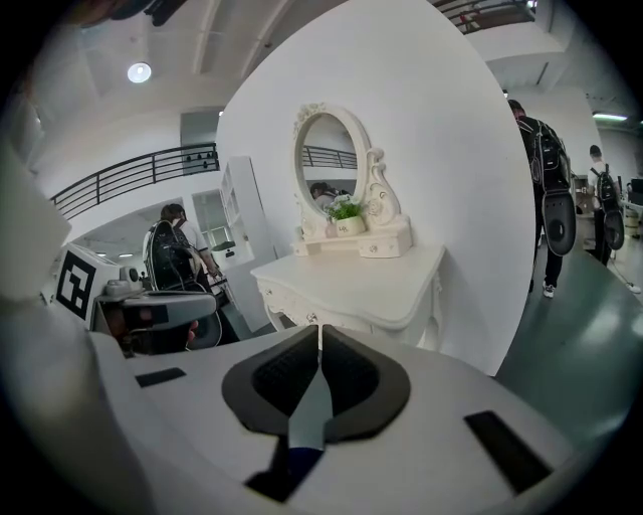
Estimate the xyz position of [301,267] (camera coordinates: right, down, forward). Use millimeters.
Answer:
(-103, 61, 703)

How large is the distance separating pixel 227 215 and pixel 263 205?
3.279 ft

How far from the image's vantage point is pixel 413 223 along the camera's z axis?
54.1 centimetres

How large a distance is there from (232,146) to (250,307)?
7.842 ft

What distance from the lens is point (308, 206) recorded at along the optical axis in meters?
0.914

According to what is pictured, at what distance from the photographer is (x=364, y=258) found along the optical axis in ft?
1.926

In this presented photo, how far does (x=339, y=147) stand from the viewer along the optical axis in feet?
2.177

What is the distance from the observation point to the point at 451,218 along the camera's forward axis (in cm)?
42.7

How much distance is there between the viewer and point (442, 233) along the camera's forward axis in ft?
1.533

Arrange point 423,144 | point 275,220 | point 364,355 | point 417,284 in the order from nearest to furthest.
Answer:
point 364,355, point 417,284, point 423,144, point 275,220

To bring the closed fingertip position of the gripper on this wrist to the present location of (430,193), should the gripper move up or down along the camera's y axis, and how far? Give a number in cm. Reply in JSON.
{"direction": "up", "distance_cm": 26.8}

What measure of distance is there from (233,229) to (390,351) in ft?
8.369

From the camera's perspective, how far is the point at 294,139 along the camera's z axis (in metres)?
0.780

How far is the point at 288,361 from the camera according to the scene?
7.1 cm

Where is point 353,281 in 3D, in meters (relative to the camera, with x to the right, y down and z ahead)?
(0.083, 0.077, 0.421)

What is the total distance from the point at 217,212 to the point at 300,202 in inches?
127.88

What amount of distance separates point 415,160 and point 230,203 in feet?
6.548

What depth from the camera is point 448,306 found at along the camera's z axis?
0.509 meters

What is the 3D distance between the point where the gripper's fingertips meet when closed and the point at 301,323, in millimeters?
547

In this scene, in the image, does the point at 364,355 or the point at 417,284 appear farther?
the point at 417,284

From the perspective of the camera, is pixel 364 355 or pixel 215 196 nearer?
pixel 364 355

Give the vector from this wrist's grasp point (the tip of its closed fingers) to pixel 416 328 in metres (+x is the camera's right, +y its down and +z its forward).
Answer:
(0.232, 0.128, 0.208)

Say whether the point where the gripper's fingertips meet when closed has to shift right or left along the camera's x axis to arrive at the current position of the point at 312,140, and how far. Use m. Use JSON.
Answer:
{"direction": "left", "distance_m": 0.056}

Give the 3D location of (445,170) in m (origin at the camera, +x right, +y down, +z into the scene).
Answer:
(0.405, -0.278, 0.387)

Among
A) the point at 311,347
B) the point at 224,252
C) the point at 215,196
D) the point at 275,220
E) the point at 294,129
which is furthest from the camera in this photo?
the point at 215,196

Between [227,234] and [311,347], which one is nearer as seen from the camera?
[311,347]

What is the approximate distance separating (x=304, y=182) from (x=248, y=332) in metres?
1.682
